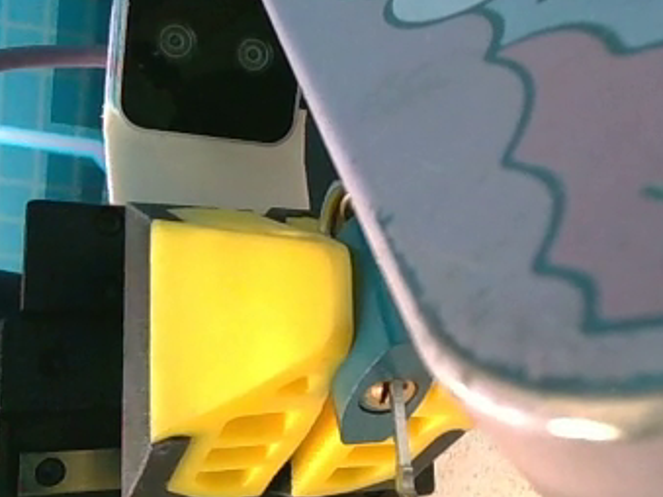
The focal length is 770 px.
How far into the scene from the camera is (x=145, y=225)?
12.5 cm

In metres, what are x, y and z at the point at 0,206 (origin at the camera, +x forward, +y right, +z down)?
(0.764, -0.314, -0.040)

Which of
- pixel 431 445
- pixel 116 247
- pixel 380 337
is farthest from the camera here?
pixel 116 247

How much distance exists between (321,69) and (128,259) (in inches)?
2.65

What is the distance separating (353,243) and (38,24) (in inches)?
27.47

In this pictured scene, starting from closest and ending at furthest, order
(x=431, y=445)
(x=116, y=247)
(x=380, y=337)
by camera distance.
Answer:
(x=380, y=337) → (x=431, y=445) → (x=116, y=247)

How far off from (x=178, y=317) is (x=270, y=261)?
1.7cm

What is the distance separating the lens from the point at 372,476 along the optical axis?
0.474 feet

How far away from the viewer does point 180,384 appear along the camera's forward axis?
11.3 cm

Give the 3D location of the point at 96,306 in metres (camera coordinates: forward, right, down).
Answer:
(0.171, -0.050, 0.013)

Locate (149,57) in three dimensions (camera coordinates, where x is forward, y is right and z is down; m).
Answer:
(0.177, -0.040, -0.043)

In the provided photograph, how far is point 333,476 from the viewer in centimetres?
14.4

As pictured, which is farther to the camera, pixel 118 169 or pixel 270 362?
pixel 118 169

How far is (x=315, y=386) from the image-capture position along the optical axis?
0.109 metres

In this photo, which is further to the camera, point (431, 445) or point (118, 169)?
point (118, 169)

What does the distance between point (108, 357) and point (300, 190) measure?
0.199 feet

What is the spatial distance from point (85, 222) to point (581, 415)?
0.486ft

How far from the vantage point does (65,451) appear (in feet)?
0.553

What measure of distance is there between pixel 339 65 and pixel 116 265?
0.102m

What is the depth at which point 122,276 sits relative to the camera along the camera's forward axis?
0.172 metres

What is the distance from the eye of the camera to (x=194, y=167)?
0.189 metres

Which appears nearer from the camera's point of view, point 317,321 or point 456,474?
point 317,321

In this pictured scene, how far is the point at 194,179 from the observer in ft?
0.623
